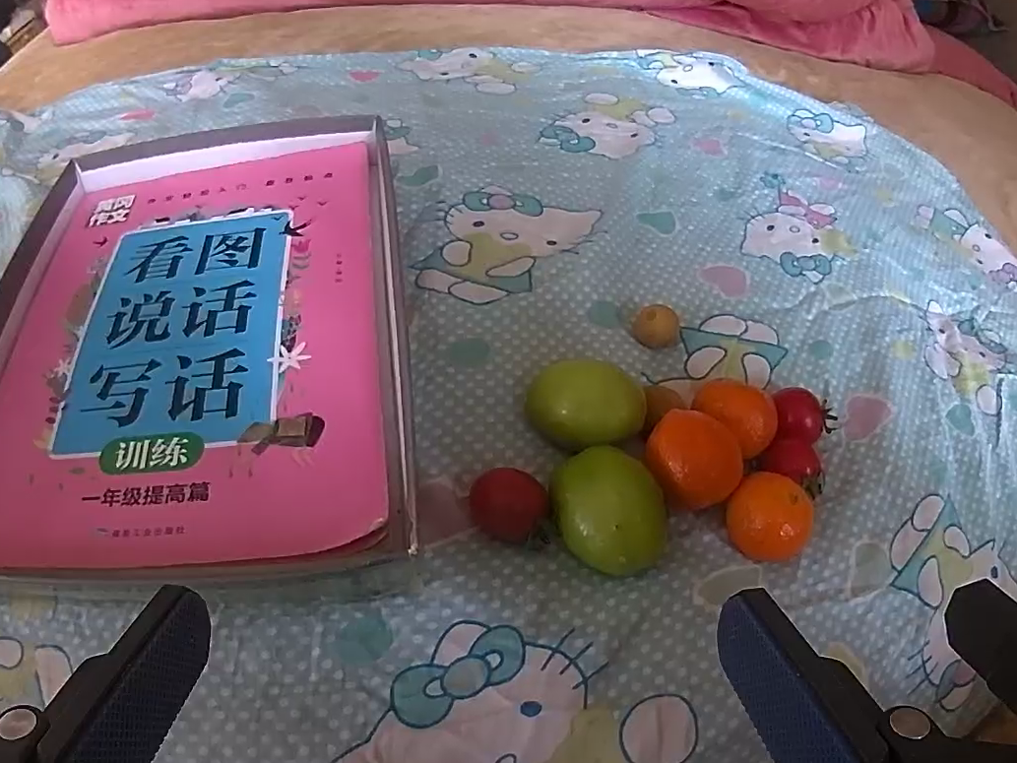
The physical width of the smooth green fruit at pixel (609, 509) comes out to 42 millimeters.
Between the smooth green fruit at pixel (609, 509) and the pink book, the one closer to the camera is the smooth green fruit.
